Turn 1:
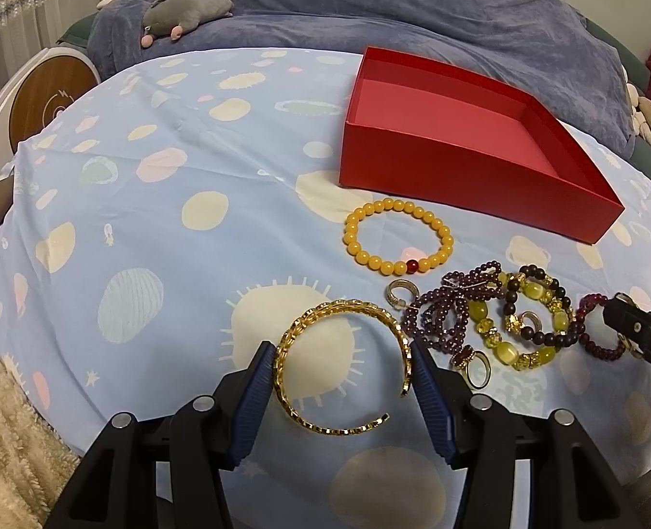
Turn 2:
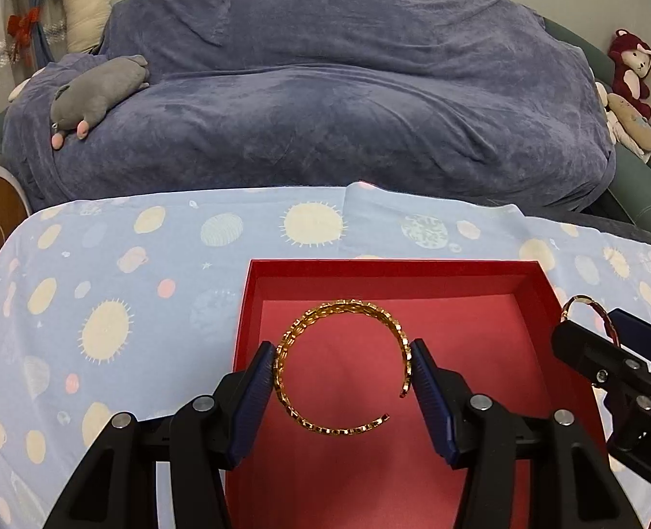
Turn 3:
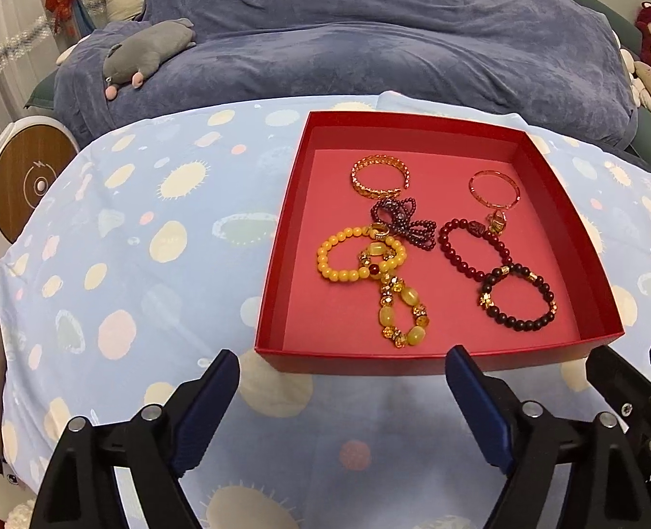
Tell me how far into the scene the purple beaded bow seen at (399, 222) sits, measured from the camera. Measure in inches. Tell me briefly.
It's roughly 9.4 inches from the lens.
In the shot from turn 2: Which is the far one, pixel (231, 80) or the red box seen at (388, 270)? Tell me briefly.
Farther: pixel (231, 80)
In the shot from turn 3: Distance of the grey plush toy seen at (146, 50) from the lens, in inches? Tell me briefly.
About 26.8 inches.
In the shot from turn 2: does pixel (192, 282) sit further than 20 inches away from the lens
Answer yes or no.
no
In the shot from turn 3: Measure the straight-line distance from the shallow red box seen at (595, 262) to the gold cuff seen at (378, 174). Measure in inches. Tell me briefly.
Somewhere around 8.5 inches.
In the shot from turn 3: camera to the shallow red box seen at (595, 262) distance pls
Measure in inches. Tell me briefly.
That's 6.1 inches.
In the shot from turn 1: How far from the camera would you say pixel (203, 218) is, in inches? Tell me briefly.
The depth is 7.0 inches.
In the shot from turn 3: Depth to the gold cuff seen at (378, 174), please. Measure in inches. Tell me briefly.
Somewhere near 11.1 inches.
